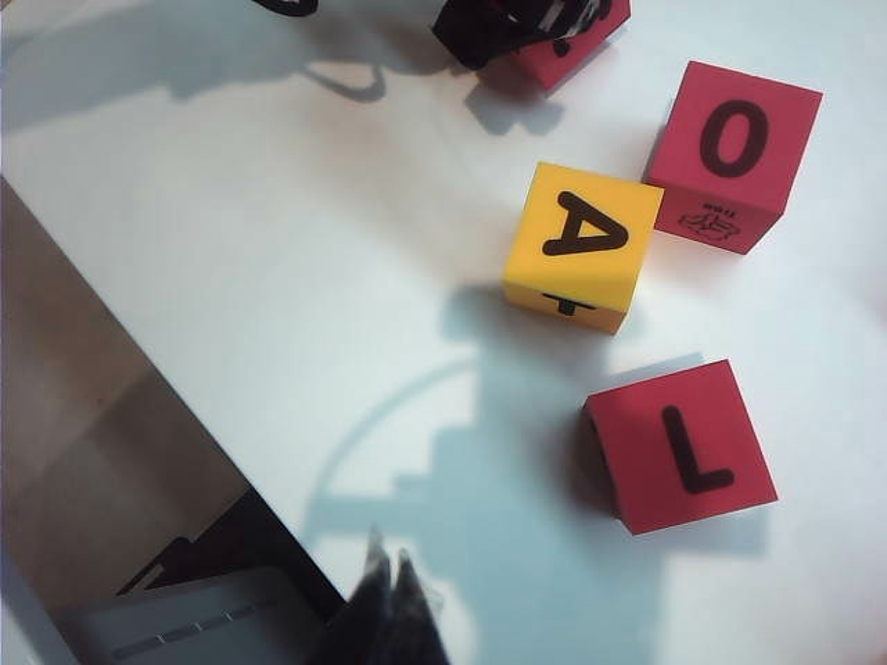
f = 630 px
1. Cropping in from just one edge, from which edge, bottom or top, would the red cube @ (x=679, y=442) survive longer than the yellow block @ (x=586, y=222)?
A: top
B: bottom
A
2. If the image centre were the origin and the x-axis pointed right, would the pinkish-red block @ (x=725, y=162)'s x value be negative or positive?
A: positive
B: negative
A
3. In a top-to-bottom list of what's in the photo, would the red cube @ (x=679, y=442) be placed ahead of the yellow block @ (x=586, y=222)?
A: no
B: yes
A
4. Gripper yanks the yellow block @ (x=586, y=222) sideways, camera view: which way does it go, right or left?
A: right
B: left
B
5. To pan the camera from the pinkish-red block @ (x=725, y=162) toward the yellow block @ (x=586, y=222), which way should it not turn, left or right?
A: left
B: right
B
